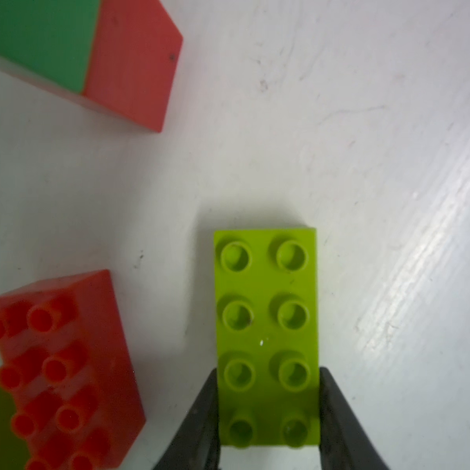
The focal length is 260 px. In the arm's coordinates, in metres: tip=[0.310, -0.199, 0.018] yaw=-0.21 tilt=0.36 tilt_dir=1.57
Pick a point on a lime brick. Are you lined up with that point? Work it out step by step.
Lime brick: pixel (266, 316)
Where the gripper would land: (273, 380)
Offset right in the picture ≈ -0.002 m
Offset up in the picture ≈ 0.027 m
Picture right, in the arm's axes = (cos(yaw), sin(yaw)) = (cos(-0.21), sin(-0.21)) = (0.978, -0.208)
Picture up, in the arm's axes = (-sin(yaw), cos(yaw)) = (0.208, 0.978)
Move = offset right × picture right + offset up × picture up = -0.002 × (0.978, -0.208) + 0.027 × (0.208, 0.978) = (0.004, 0.027) m
Target = tip + move = (0.310, -0.199) + (0.004, 0.027) = (0.314, -0.172) m
Distance to move = √(0.004² + 0.027²) = 0.027 m
Lined up (within 0.02 m)? 0.027 ≥ 0.02, so no
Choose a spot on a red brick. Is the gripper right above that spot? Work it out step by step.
Red brick: pixel (62, 366)
Where the gripper would land: (273, 380)
Offset right in the picture ≈ -0.070 m
Offset up in the picture ≈ 0.009 m
Picture right, in the arm's axes = (cos(yaw), sin(yaw)) = (cos(-0.21), sin(-0.21)) = (0.978, -0.208)
Picture up, in the arm's axes = (-sin(yaw), cos(yaw)) = (0.208, 0.978)
Move = offset right × picture right + offset up × picture up = -0.070 × (0.978, -0.208) + 0.009 × (0.208, 0.978) = (-0.067, 0.023) m
Target = tip + move = (0.310, -0.199) + (-0.067, 0.023) = (0.243, -0.176) m
Distance to move = √((-0.067)² + 0.023²) = 0.071 m
Lined up (within 0.02 m)? 0.071 ≥ 0.02, so no
